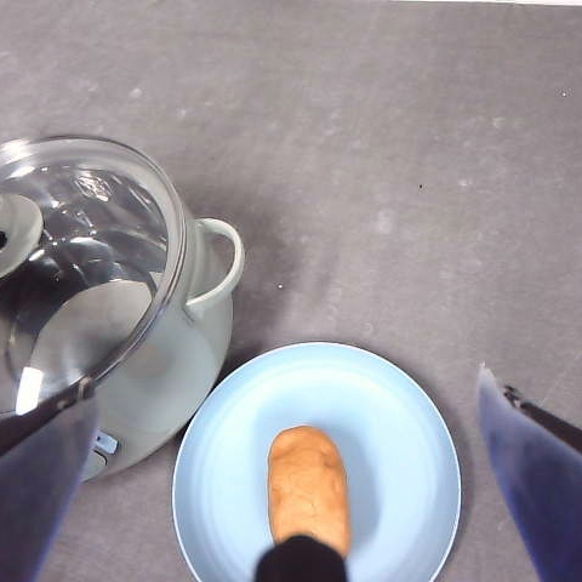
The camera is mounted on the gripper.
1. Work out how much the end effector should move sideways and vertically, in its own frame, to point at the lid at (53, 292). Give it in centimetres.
Left 21.3 cm and down 10.9 cm.
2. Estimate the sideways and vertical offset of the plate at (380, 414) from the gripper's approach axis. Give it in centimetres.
Right 6.7 cm and down 16.6 cm.
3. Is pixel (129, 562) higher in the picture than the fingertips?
No.
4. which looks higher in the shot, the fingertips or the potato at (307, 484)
The fingertips.
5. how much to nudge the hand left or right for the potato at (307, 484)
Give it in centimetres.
Right 1.0 cm.
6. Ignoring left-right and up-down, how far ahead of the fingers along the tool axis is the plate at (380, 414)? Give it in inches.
About 9.3 in.
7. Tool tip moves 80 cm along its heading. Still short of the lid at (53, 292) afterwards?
No.
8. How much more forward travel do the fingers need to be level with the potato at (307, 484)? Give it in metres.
About 0.161 m.
